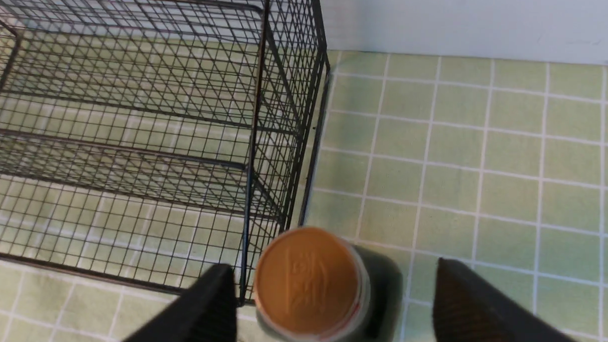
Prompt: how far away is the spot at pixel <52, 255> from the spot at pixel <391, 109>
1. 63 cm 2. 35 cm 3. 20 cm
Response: 2. 35 cm

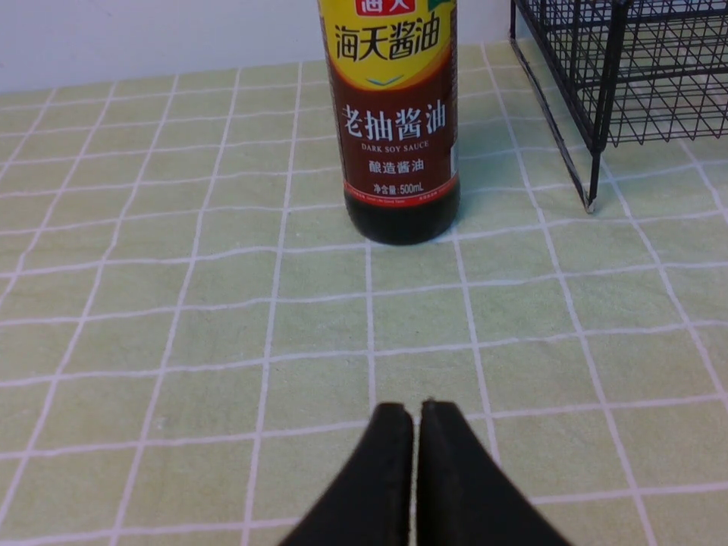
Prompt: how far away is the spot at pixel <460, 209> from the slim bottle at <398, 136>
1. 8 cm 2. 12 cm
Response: 1. 8 cm

